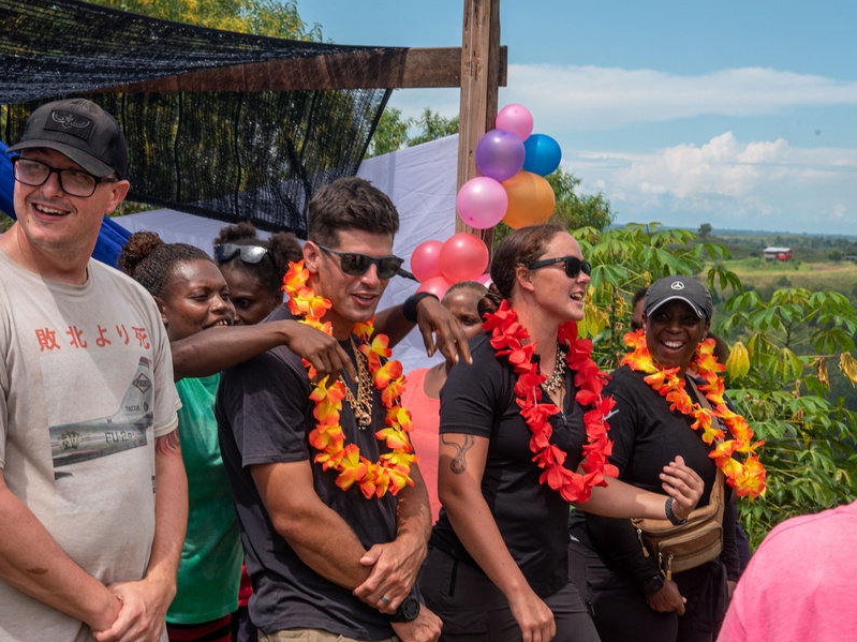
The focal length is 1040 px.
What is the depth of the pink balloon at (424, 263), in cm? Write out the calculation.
Edges: (426, 240), (426, 281)
Real size ≈ 24.0 cm
Apparent size = 281 - 240 = 41 px
Distance = focal length × real size / apparent size = 1040 × 24.0 / 41 = 608.8 cm
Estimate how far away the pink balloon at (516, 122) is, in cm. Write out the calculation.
Edges: (498, 112), (533, 128)
Real size ≈ 23.3 cm
Apparent size = √((533 - 498)² + (128 - 112)²) = 38 px
Distance = focal length × real size / apparent size = 1040 × 23.3 / 38 = 637.7 cm
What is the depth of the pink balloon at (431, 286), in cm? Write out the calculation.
Edges: (415, 292), (451, 283)
Real size ≈ 20.3 cm
Apparent size = √((451 - 415)² + (292 - 283)²) = 37 px
Distance = focal length × real size / apparent size = 1040 × 20.3 / 37 = 570.6 cm
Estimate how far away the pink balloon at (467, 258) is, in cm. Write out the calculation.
Edges: (464, 232), (463, 281)
Real size ≈ 27.3 cm
Apparent size = √((464 - 463)² + (281 - 232)²) = 49 px
Distance = focal length × real size / apparent size = 1040 × 27.3 / 49 = 579.4 cm
